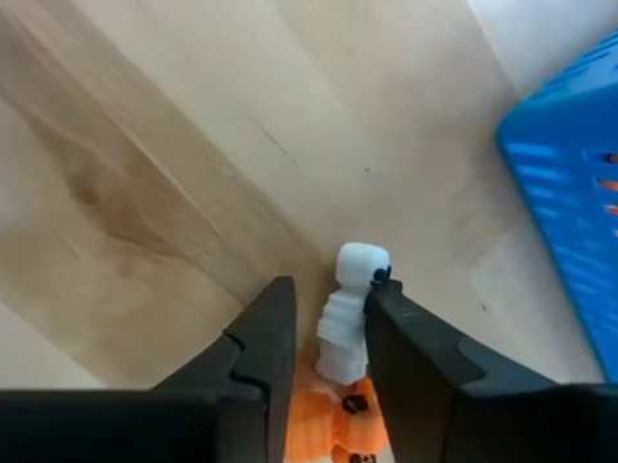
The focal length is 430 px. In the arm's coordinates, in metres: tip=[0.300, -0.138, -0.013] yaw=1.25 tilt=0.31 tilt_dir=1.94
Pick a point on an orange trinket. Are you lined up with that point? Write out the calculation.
Orange trinket: pixel (328, 419)
Spot straight below the gripper: (337, 303)
Offset right in the picture ~ -0.006 m
Offset up in the picture ~ -0.024 m
Picture right, in the arm's axes = (cos(yaw), sin(yaw)) = (cos(1.25), sin(1.25)) = (0.315, 0.949)
Picture up, in the arm's axes = (-sin(yaw), cos(yaw)) = (-0.949, 0.315)
Move = offset right * picture right + offset up * picture up = -0.006 * (0.315, 0.949) + (-0.024) * (-0.949, 0.315) = (0.021, -0.013) m
Goal = tip + move = (0.300, -0.138) + (0.021, -0.013) = (0.321, -0.151) m
Distance to move = sqrt(0.021**2 + (-0.013)**2) = 0.025 m
Lined up (within 0.02 m)? 0.025 >= 0.02, so no
